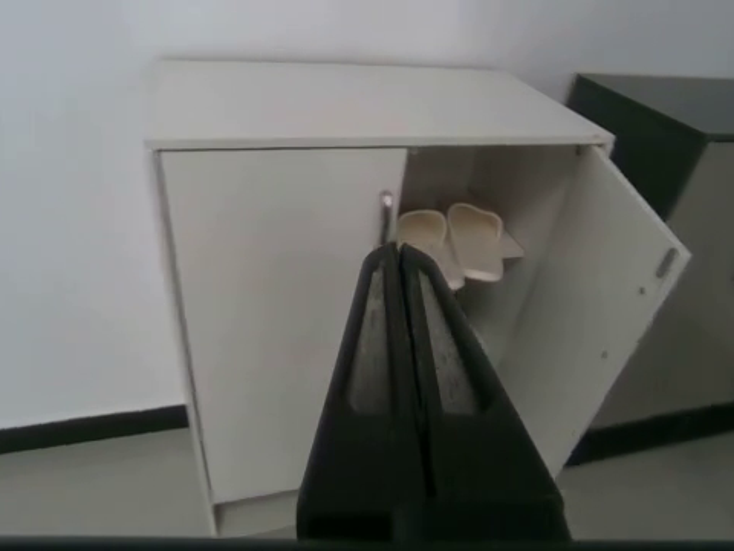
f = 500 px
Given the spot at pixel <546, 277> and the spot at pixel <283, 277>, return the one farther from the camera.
The spot at pixel <546, 277>.
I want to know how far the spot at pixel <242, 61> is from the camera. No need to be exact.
Approx. 65 centimeters.
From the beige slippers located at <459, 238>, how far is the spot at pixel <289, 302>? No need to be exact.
Approx. 27 centimeters.
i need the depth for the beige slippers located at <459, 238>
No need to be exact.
Approx. 71 centimeters.
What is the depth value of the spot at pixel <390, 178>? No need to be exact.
Approx. 51 centimeters.
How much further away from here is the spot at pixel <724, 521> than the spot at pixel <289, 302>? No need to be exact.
Approx. 52 centimeters.
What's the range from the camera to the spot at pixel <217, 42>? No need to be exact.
Approx. 63 centimeters.
